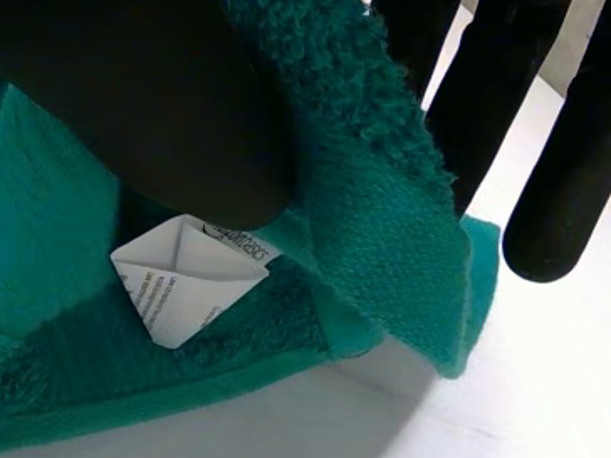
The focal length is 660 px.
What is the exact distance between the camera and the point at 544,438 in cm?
24.2

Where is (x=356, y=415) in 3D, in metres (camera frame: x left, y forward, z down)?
(-0.016, 0.204, 0.058)

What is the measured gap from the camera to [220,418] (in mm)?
179

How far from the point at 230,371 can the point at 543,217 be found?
0.098m

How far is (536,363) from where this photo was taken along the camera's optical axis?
27.4 cm

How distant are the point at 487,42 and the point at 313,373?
0.117 m

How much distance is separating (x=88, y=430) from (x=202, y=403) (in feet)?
0.102

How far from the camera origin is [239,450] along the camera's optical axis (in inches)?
6.89

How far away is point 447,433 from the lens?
217 millimetres

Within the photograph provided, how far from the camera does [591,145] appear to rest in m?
0.121

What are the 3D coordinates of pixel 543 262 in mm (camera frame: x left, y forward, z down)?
(-46, 125, 6)

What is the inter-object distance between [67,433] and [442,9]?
128 mm

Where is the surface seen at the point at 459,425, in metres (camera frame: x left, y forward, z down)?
(-0.053, 0.223, 0.068)

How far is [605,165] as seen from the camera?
12.1 centimetres

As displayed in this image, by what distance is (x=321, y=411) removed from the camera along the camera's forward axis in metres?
0.198

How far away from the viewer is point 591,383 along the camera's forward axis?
28.5 cm

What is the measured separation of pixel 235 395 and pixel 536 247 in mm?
99
